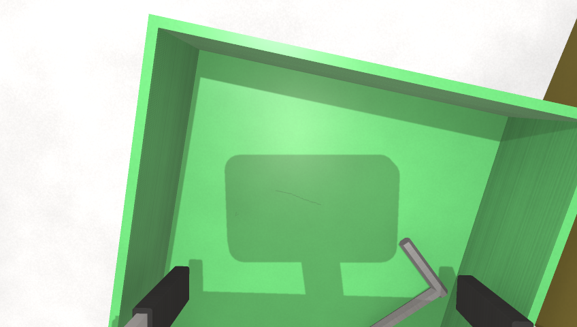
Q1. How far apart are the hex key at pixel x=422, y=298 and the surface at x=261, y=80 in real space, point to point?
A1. 4.7 inches

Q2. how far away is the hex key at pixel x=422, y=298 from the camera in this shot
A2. 6.2 inches

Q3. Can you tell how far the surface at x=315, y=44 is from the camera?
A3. 5.7 inches

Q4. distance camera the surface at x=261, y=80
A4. 5.7 inches

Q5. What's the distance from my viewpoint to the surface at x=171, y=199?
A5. 5.8 inches

